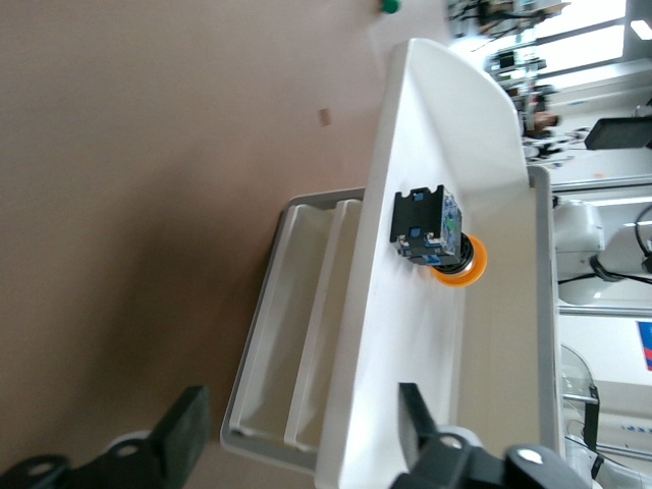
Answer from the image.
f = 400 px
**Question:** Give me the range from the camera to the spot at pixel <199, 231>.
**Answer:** The depth of the spot at pixel <199, 231> is 37.1 centimetres.

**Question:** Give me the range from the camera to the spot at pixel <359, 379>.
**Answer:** The depth of the spot at pixel <359, 379> is 16.6 centimetres.

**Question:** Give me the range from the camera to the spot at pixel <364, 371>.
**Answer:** The depth of the spot at pixel <364, 371> is 17.0 centimetres.

